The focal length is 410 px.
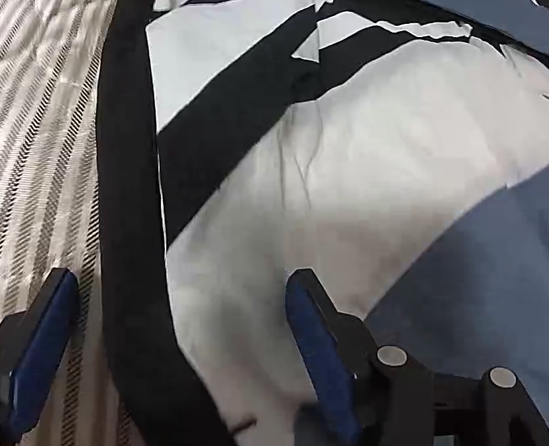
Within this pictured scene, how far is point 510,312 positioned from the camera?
0.142m

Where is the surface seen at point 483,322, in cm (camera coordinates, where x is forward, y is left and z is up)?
(13.7, -8.0, -3.9)

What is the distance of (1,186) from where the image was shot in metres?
0.115

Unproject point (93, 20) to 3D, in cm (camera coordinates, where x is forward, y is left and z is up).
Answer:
(16.3, 8.4, 9.7)

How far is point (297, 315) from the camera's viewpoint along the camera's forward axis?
108 millimetres

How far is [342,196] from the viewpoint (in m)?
0.160

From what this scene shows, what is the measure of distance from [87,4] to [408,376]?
8.10 inches

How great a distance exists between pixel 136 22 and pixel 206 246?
9.1 cm

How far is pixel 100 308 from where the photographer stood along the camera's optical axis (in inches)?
4.42

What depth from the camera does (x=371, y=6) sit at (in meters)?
0.227

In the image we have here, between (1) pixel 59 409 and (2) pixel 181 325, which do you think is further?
(2) pixel 181 325

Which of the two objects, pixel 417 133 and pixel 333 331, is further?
pixel 417 133

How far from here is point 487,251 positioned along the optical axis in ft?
0.490

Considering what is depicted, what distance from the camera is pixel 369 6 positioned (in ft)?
0.743

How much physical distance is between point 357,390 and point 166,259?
0.074 meters

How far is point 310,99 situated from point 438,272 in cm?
8.9

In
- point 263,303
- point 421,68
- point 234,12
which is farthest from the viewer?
point 421,68

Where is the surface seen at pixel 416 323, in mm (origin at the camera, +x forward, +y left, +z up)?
(132, -50, -35)

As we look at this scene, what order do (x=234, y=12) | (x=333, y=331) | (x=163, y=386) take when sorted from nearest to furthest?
(x=333, y=331) < (x=163, y=386) < (x=234, y=12)

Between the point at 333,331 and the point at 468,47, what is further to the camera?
the point at 468,47

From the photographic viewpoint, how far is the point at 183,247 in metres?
0.126

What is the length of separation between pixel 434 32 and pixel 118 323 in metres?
0.253

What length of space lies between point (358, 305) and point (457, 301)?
3.8cm
